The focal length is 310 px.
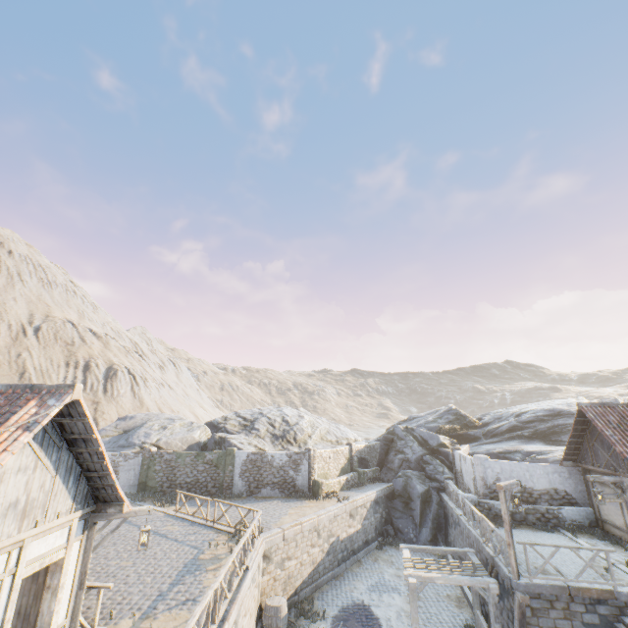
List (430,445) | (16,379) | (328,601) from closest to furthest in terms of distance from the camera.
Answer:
(328,601) → (430,445) → (16,379)

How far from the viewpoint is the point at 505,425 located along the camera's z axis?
1219 inches

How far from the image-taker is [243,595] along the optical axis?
34.2 ft

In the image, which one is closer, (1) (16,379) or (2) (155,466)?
(2) (155,466)

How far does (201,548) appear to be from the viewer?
13.7 meters

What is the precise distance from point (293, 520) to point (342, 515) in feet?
13.6

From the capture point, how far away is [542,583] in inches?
421

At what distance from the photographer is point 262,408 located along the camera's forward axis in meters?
38.5

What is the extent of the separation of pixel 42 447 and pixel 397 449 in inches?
1051

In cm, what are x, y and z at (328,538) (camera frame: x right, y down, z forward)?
(83, 1307, 1830)

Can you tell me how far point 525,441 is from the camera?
28.2 meters

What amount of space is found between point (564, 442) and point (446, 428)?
31.9 feet

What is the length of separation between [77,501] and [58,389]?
11.0 feet

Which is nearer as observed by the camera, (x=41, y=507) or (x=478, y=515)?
(x=41, y=507)

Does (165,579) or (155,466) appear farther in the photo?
(155,466)

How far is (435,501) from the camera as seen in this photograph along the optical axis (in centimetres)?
2334

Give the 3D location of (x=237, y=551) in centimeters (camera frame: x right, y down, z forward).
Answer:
(-264, 826, 1090)

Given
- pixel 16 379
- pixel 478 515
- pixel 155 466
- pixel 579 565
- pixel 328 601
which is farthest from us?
pixel 16 379

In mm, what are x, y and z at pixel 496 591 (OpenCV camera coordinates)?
(6363, 9690, 10977)

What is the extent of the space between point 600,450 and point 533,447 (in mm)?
12185

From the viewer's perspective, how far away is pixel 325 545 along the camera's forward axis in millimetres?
17984

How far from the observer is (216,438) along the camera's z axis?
89.7ft

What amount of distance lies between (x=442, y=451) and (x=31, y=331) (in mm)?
63843
